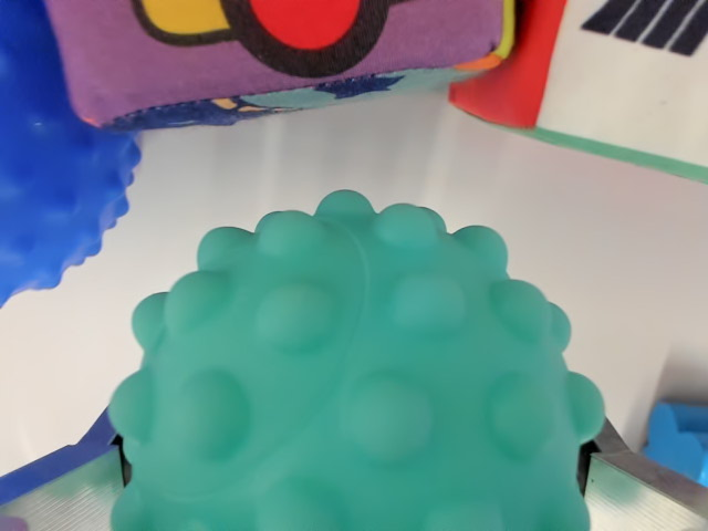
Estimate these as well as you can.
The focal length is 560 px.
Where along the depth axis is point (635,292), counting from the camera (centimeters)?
approximately 18.8cm
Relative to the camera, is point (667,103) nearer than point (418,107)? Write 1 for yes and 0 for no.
1
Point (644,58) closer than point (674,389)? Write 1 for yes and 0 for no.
1
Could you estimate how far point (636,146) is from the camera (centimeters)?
approximately 9.8cm
